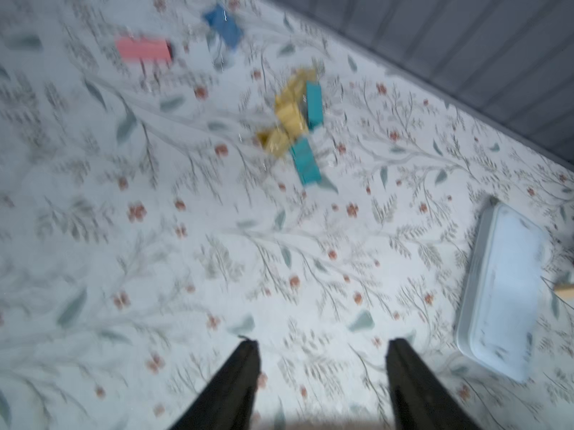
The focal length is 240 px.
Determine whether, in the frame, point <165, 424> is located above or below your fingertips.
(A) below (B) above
A
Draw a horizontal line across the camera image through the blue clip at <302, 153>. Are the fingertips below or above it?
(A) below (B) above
A
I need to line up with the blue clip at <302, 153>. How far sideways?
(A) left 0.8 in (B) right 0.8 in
A
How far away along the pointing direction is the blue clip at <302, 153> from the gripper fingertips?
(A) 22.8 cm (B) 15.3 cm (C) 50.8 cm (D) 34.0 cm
A
